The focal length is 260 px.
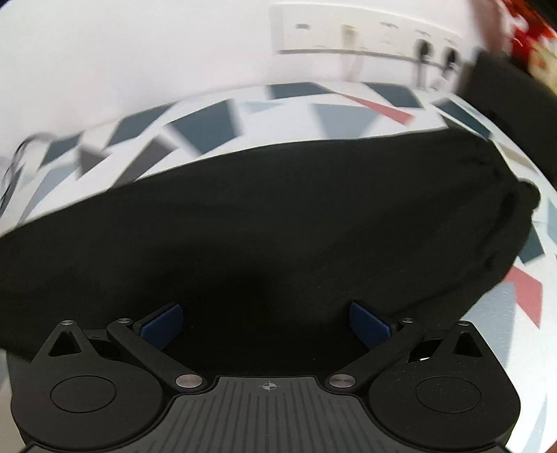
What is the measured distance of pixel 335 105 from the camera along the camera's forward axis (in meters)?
0.349

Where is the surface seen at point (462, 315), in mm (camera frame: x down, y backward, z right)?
(47, -129, 128)

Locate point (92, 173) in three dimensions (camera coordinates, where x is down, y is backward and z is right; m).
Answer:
(-0.097, -0.292, -0.239)

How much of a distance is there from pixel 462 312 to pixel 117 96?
0.551 m

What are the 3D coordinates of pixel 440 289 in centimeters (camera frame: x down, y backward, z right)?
(3.1, -14.1, 11.5)

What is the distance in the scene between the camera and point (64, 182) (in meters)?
0.294

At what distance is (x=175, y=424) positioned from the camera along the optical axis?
0.041 metres

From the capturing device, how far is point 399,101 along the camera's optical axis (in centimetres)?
36.4

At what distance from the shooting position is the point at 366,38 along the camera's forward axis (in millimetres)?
333

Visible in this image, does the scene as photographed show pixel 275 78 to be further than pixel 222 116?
Yes

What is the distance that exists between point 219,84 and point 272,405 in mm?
465

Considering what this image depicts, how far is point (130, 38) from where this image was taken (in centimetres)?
28.3

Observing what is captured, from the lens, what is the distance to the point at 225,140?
0.977 feet

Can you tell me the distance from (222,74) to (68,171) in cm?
30.1

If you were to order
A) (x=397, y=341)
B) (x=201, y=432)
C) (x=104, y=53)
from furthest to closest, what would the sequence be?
1. (x=104, y=53)
2. (x=397, y=341)
3. (x=201, y=432)

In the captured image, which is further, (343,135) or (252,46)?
(252,46)

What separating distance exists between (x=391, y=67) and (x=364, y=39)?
8.4 centimetres

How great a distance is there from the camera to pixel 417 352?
0.078 metres

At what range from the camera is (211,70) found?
0.365 meters

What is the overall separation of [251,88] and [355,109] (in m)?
0.186

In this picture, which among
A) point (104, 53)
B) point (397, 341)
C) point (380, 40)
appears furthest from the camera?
point (380, 40)

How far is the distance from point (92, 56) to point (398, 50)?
55.9 cm

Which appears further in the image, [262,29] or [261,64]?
[261,64]
